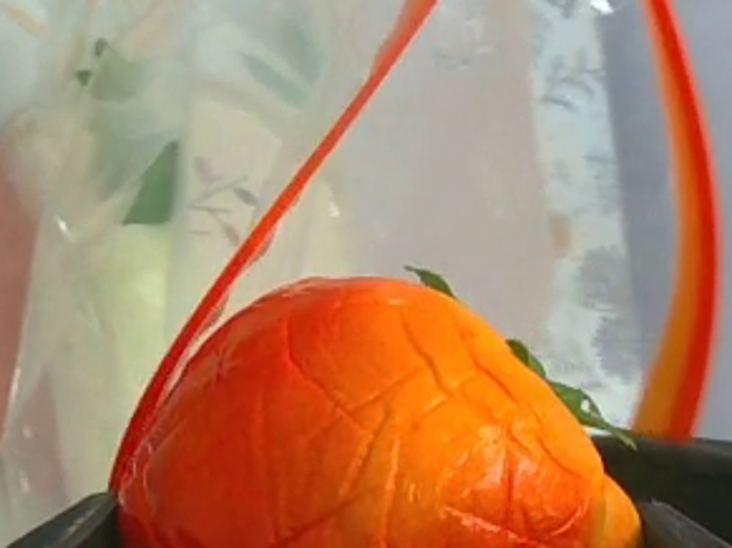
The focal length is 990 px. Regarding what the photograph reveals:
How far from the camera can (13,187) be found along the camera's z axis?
377 mm

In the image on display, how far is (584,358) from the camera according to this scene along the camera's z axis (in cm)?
61.1

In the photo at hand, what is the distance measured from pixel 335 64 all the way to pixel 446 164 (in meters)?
0.088

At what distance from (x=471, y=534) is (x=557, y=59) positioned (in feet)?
1.840

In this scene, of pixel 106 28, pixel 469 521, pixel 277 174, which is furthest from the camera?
pixel 277 174

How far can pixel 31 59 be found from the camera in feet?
1.317

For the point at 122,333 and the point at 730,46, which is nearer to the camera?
the point at 122,333

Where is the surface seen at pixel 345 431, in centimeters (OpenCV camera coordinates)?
(-0.2, 1.9, 11.5)

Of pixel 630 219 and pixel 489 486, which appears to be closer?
pixel 489 486

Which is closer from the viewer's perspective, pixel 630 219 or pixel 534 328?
pixel 534 328

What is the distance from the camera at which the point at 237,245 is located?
43.8cm

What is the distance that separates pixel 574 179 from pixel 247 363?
0.528 metres

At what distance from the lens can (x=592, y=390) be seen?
0.610 meters

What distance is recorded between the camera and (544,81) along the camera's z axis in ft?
2.044

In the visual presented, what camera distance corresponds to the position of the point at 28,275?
14.71 inches

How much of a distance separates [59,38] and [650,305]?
0.420 m

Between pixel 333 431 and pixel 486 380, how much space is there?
0.021 meters

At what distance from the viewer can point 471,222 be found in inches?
21.99

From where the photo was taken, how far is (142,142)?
1.364 feet

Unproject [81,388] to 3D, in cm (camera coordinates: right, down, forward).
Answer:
(-10.9, 4.4, 37.8)

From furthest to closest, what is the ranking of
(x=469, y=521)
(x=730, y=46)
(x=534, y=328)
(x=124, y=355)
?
(x=730, y=46)
(x=534, y=328)
(x=124, y=355)
(x=469, y=521)

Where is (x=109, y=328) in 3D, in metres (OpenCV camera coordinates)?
(-0.100, 0.022, 0.390)

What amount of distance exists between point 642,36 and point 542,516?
2.110 ft
